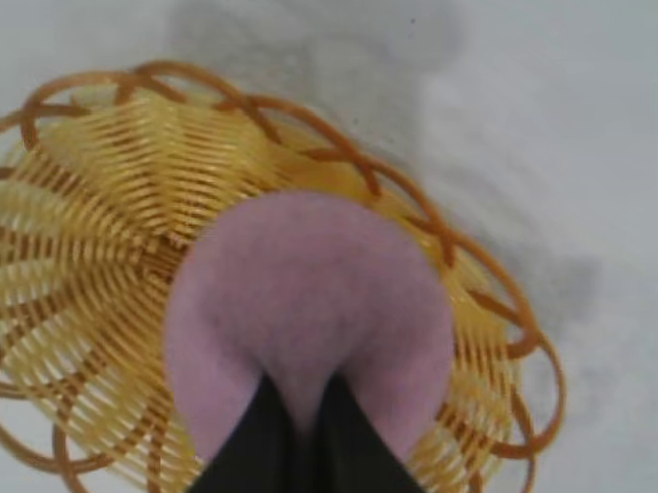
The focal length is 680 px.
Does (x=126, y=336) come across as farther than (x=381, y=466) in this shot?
Yes

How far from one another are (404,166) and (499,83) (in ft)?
0.118

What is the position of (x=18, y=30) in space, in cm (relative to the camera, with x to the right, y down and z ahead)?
(-9.1, -6.3, 19.9)

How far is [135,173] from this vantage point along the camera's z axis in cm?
18.6

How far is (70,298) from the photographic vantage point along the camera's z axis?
0.193 meters

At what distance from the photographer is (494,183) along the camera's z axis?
208 mm

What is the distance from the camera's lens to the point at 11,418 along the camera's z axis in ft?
0.735

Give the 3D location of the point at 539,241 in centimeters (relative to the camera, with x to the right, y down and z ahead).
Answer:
(6.4, -0.2, 21.1)

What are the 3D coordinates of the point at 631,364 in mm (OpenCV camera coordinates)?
(94, 37, 218)

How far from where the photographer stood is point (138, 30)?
0.199m

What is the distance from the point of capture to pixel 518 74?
0.202 meters

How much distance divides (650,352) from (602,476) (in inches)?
1.71

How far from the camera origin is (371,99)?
203 mm

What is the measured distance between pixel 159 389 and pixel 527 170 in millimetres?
126

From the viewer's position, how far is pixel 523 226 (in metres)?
0.210

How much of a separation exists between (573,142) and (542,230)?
2.7 centimetres

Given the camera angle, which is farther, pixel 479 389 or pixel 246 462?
pixel 479 389

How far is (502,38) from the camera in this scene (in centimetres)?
20.1

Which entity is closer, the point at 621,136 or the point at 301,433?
the point at 301,433

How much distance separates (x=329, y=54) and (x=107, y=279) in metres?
0.092
